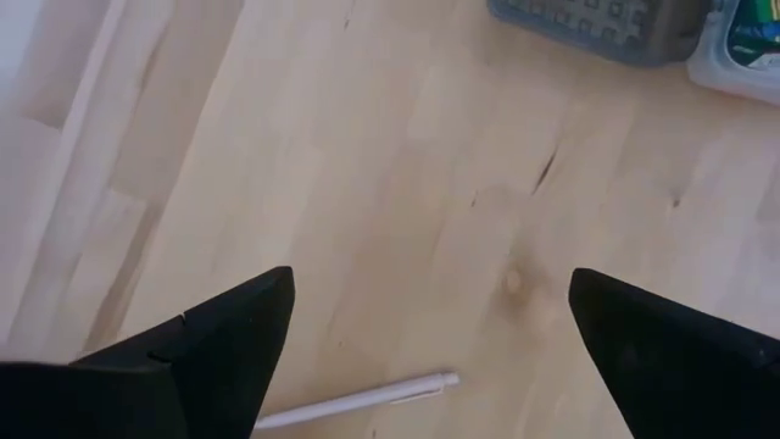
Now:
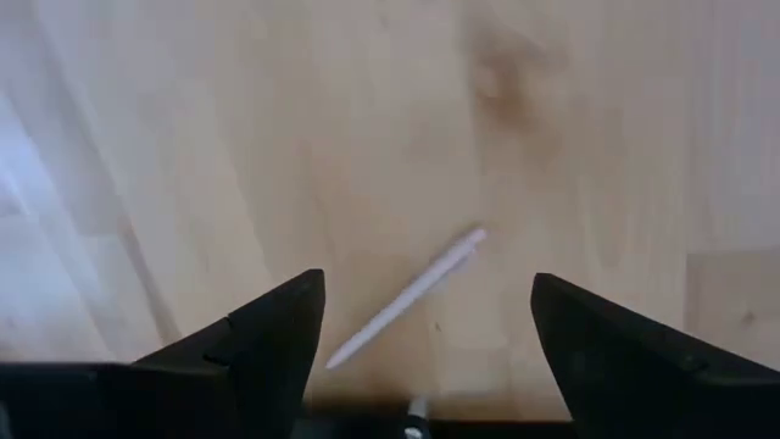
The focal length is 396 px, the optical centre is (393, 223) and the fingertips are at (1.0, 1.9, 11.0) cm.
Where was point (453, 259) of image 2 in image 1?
[422, 387]
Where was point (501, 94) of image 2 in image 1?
[517, 294]
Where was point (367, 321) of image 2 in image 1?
[317, 401]
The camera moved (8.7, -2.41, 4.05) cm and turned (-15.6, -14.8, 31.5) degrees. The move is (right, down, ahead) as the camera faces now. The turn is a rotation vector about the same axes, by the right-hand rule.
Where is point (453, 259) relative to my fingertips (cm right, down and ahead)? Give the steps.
Same point in image 1: (422, 387)
Lens distortion: small
Without the rotation = (422, 387) rotated by (15.6, 14.8, -31.5) degrees = (575, 216)
Parallax in x = 575 - 453 = 122 px
Pixels from centre = 575 - 393 = 182 px
Depth = (focal length · move right - pixels from centre · move ahead) / parallax = (396 · 8.7 - 182 · 4.05) / 122 = (3445.2 - 737.1) / 122 = 2708.1 / 122 = 22.2 cm
Right of the camera = (x - centre x) · depth / focal length = (453 - 393) · 22.2 / 396 = 3.4 cm
Down from the camera = (y - centre y) · depth / focal length = (259 - 223) · 22.2 / 396 = 2.0 cm
From the fingertips = (right, down, depth) - fingertips = (3.4, 2.0, 22.2) - (1.0, 1.9, 11.0) = (2.4, 0.1, 11.2) cm
Would the fingertips close on that exact spot? no
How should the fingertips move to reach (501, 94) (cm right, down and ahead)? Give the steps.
Same point in image 1: (517, 294)
Lens distortion: small
Without the rotation = (517, 294) rotated by (15.6, 14.8, -31.5) degrees = (632, 75)
Parallax in x = 632 - 501 = 131 px
Pixels from centre = 632 - 393 = 239 px
Depth = (focal length · move right - pixels from centre · move ahead) / parallax = (396 · 8.7 - 239 · 4.05) / 131 = (3445.2 - 967.95) / 131 = 2477.25 / 131 = 18.9 cm
Right of the camera = (x - centre x) · depth / focal length = (501 - 393) · 18.9 / 396 = 5.2 cm
Down from the camera = (y - centre y) · depth / focal length = (94 - 223) · 18.9 / 396 = -6.2 cm
From the fingertips = (right, down, depth) - fingertips = (5.2, -6.2, 18.9) - (1.0, 1.9, 11.0) = (4.2, -8.1, 7.9) cm
Would the fingertips close on that exact spot? no
